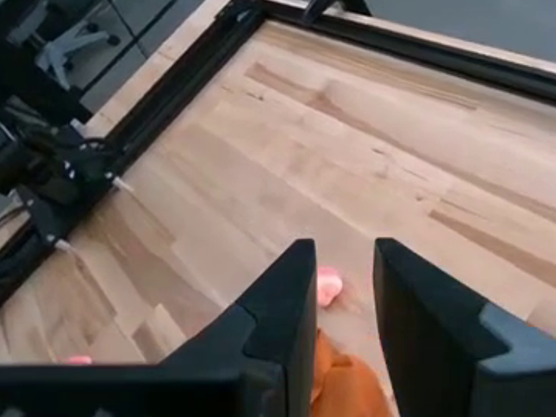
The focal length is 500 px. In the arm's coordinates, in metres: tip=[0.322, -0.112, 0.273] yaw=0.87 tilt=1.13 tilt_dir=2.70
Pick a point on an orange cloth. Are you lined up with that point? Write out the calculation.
Orange cloth: pixel (349, 406)
Where the gripper would land if it went straight down: below the picture
Error right in the picture ≈ -0.117 m
Error up in the picture ≈ 0.049 m
Picture right, in the arm's axes = (cos(yaw), sin(yaw)) = (cos(0.87), sin(0.87)) = (0.645, 0.764)
Picture up, in the arm's axes = (-sin(yaw), cos(yaw)) = (-0.764, 0.645)
Move = error right * picture right + error up * picture up = -0.117 * (0.645, 0.764) + 0.049 * (-0.764, 0.645) = (-0.113, -0.058) m
Goal = tip + move = (0.322, -0.112) + (-0.113, -0.058) = (0.209, -0.170) m
Distance to move = sqrt((-0.113)^2 + (-0.058)^2) = 0.127 m
Lined up (within 0.02 m)? 0.127 >= 0.02, so no
